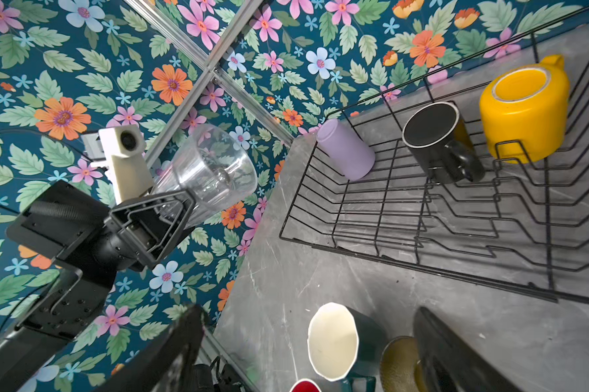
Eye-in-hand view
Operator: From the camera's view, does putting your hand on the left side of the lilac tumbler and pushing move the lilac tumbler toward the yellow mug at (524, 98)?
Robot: Yes
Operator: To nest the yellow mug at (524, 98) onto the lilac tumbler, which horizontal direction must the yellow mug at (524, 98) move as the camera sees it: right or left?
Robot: Left
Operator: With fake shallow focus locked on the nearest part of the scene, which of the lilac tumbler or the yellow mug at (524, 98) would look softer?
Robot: The lilac tumbler
